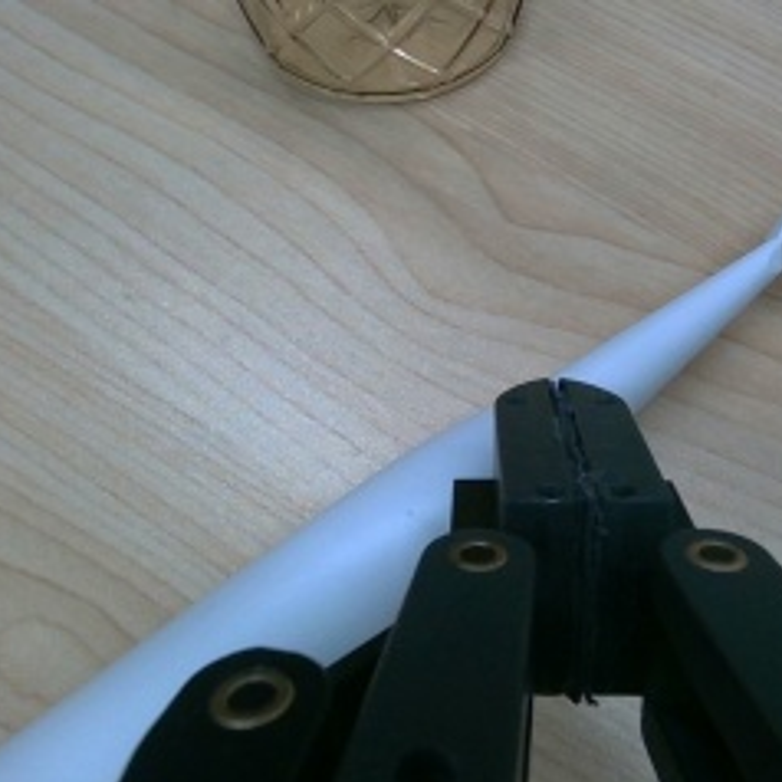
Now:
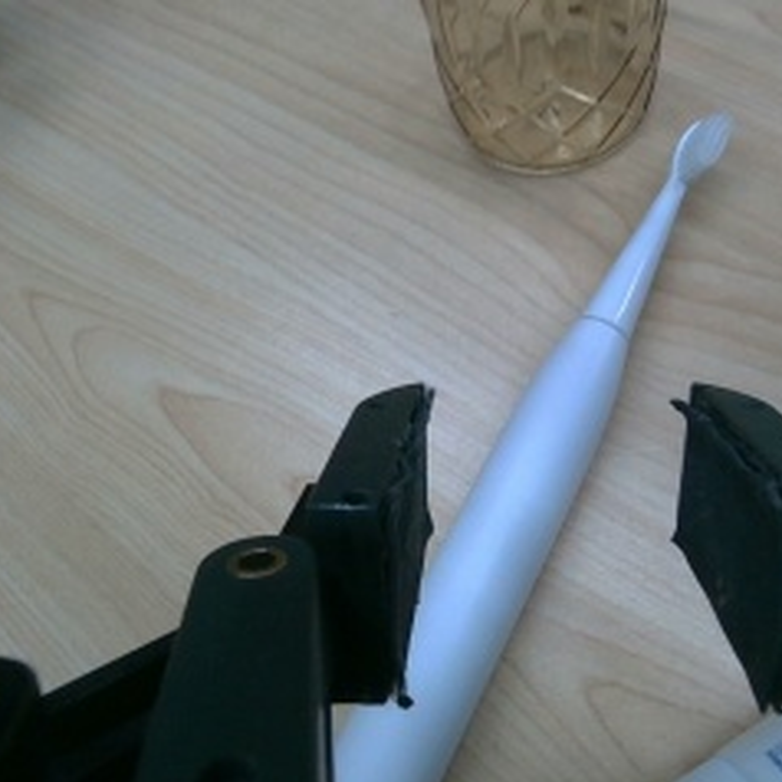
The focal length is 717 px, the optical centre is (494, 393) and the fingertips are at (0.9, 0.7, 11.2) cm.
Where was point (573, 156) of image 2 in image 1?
[413, 81]
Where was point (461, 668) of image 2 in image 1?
out of view
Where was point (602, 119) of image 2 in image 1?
[452, 29]
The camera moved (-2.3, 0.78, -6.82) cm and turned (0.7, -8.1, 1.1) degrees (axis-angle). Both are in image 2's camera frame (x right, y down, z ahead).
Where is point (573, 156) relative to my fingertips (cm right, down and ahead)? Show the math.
In image 1: (413, 81)
Lens distortion: small
Corrected for the turn = (413, 81) rotated by (-0.7, 8.1, -1.1) degrees = (509, 94)
Shift in x = 509 − 573 = -64 px
Pixels from centre = 509 − 494 = 15 px
Depth = (focal length × move right − pixels from centre × move ahead) / shift = (717 × (-2.3) − 15 × (-6.82)) / (-64) = (-1649.1 − (-102.3)) / (-64) = -1546.8 / (-64) = 24.2 cm
Right of the camera = (x − centre x) × depth / focal length = (573 − 494) × 24.2 / 717 = 2.7 cm
Down from the camera = (y − centre y) × depth / focal length = (156 − 393) × 24.2 / 717 = -8.0 cm
From the fingertips = (right, down, depth) − fingertips = (2.7, -8.0, 24.2) − (0.9, 0.7, 11.2) = (1.8, -8.7, 13.0) cm
Between the fingers? no
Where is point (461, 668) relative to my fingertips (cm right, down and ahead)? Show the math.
In image 1: out of view, so can't triangulate
Estimated depth ≈ 16.5 cm
Right of the camera = (x − centre x) × depth / focal length = (461 − 494) × 16.5 / 717 = -0.8 cm
Down from the camera = (y − centre y) × depth / focal length = (668 − 393) × 16.5 / 717 = 6.3 cm
From the fingertips = (right, down, depth) − fingertips = (-0.8, 6.3, 16.5) − (0.9, 0.7, 11.2) = (-1.7, 5.6, 5.3) cm
Between the fingers? no
